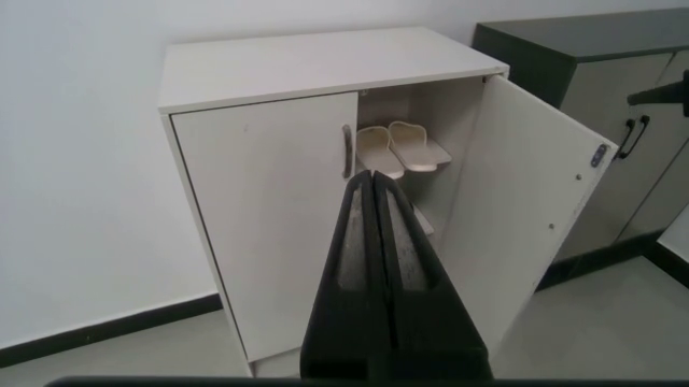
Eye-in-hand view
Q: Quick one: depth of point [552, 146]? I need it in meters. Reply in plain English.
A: Point [552, 146] is at a depth of 0.434 meters.
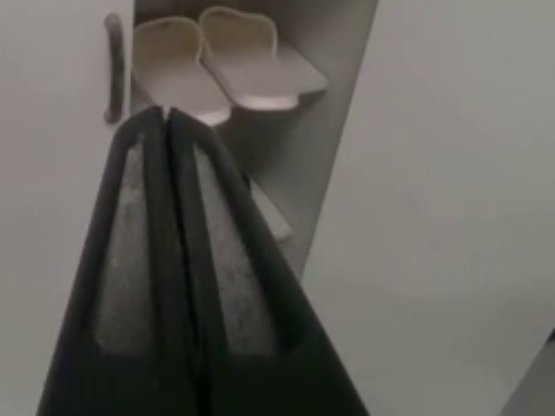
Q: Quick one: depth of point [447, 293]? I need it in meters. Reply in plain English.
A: Point [447, 293] is at a depth of 0.712 meters.
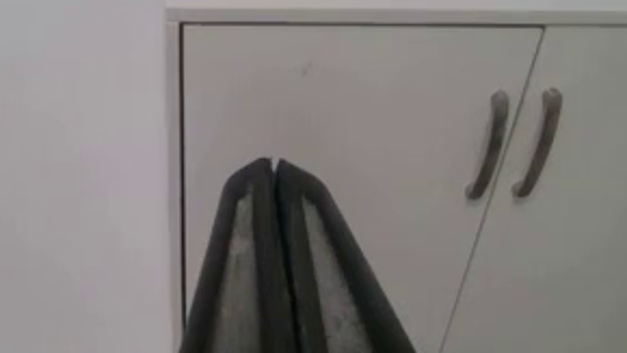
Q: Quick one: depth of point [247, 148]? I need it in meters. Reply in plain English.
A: Point [247, 148] is at a depth of 0.453 meters.
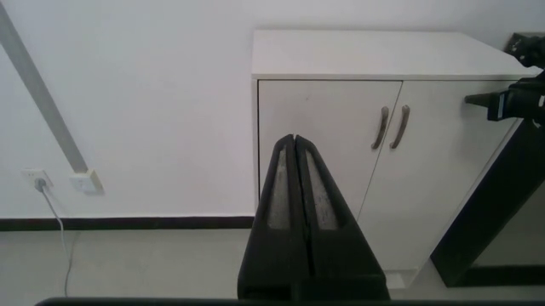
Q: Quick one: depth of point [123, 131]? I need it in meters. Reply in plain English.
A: Point [123, 131] is at a depth of 0.733 meters.
